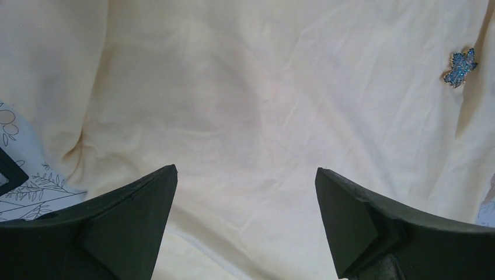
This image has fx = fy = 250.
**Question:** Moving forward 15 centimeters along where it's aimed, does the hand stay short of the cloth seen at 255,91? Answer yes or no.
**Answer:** No.

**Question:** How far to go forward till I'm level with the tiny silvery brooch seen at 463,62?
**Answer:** 15 centimeters.

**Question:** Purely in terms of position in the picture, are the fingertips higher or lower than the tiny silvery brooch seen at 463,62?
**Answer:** Lower.

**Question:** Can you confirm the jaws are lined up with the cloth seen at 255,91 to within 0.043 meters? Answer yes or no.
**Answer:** Yes.

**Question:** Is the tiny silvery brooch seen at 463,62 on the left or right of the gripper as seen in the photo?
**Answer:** Right.

